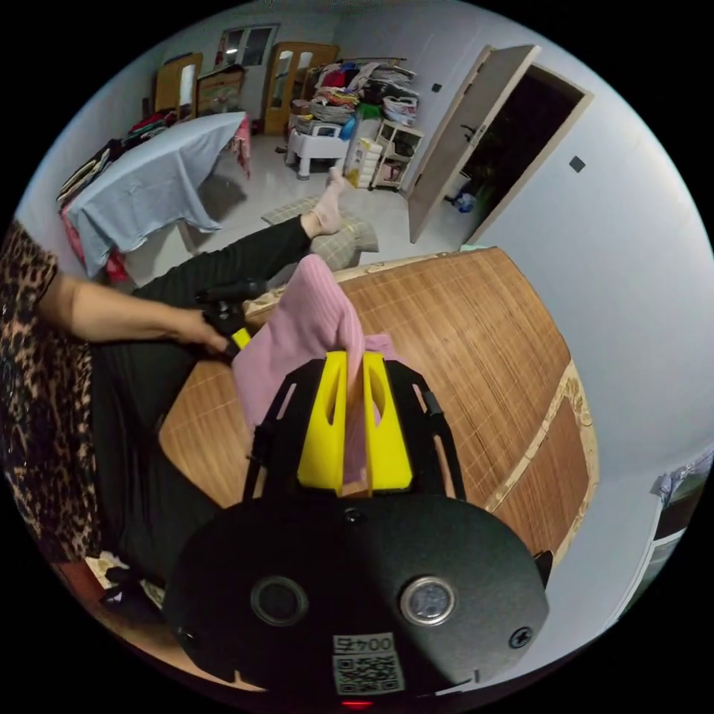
which farther the surface at (384, 225) or the surface at (390, 187): surface at (390, 187)
depth diff the surface at (380, 306) - the surface at (198, 383) (cm): 19.9
camera-nearest of the surface at (460, 291) and the surface at (506, 256): surface at (460, 291)
dist the surface at (460, 291) to the surface at (406, 303) (cm): 28.8
the surface at (406, 303) depth value (cm): 64.4
